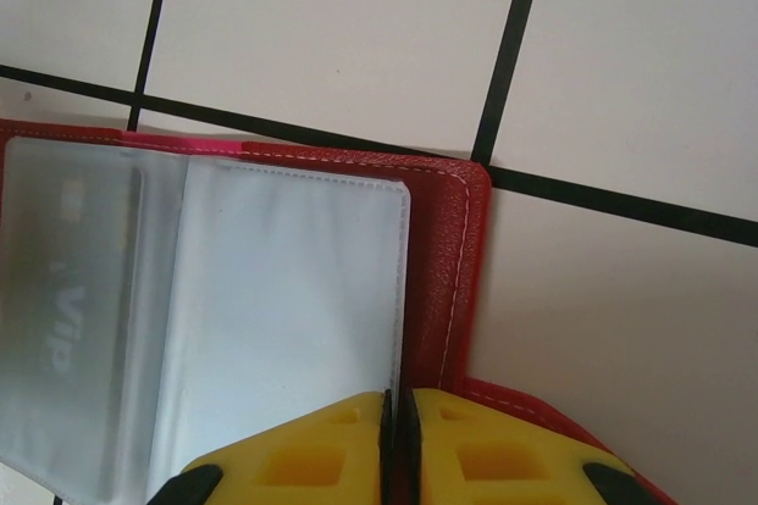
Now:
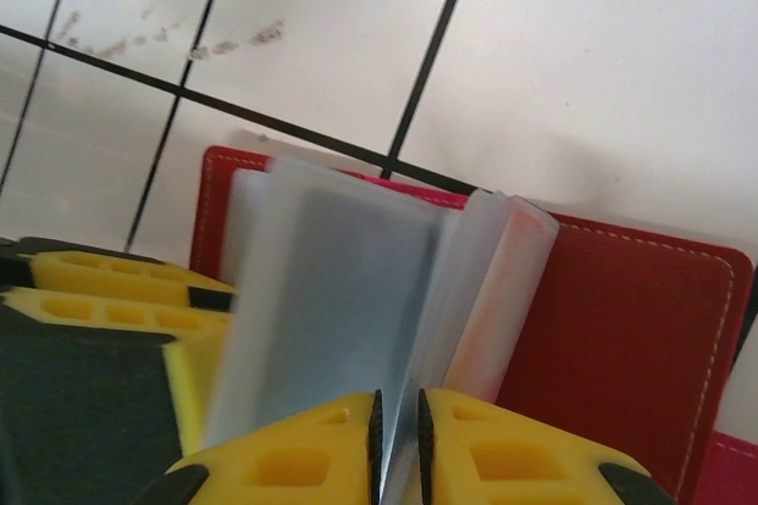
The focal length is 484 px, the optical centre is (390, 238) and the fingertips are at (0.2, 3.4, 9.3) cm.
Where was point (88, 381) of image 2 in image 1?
out of view
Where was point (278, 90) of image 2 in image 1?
[36, 41]
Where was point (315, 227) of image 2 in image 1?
out of view
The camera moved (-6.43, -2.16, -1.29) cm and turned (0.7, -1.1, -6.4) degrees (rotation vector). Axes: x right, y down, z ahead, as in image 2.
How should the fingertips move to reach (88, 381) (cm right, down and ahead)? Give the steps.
Match in image 1: out of view, so can't triangulate
Depth ≈ 9.7 cm
Right of the camera = (x − centre x) × depth / focal length = (88 − 390) × 9.7 / 484 = -6.1 cm
Down from the camera = (y − centre y) × depth / focal length = (381 − 238) × 9.7 / 484 = 2.9 cm
Offset = (right, down, depth) − fingertips = (-6.1, 2.9, 9.7) − (0.2, 3.4, 9.3) = (-6.3, -0.5, 0.4) cm
Between the fingers? no
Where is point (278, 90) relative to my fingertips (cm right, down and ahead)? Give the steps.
Match in image 1: (36, 41)
Lens distortion: small
Without the rotation = (36, 41) rotated by (-0.7, 1.1, 6.4) degrees = (75, 13)
Shift in x = 75 − 278 = -203 px
Pixels from centre = 75 − 390 = -315 px
Depth = (focal length × move right − pixels from centre × move ahead) / shift = (484 × (-6.43) − (-315) × (-1.29)) / (-203) = (-3112.12 − 406.35) / (-203) = -3518.47 / (-203) = 17.3 cm
Right of the camera = (x − centre x) × depth / focal length = (278 − 390) × 17.3 / 484 = -4.0 cm
Down from the camera = (y − centre y) × depth / focal length = (90 − 238) × 17.3 / 484 = -5.3 cm
Offset = (right, down, depth) − fingertips = (-4.0, -5.3, 17.3) − (0.2, 3.4, 9.3) = (-4.2, -8.7, 8.0) cm
Between the fingers? no
